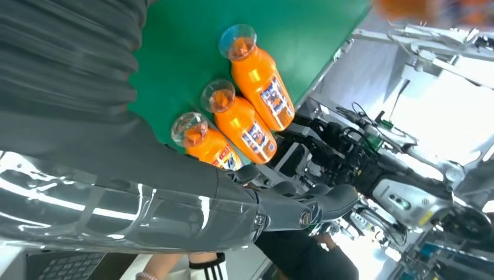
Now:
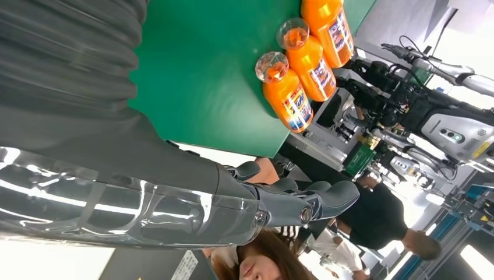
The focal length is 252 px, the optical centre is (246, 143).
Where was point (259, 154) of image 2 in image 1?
hidden
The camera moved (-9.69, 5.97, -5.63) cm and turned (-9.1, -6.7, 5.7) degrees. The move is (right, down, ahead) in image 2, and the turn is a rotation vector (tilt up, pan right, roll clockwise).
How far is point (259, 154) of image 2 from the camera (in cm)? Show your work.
Same point in image 1: hidden, so can't triangulate
Estimated depth: about 68.2 cm
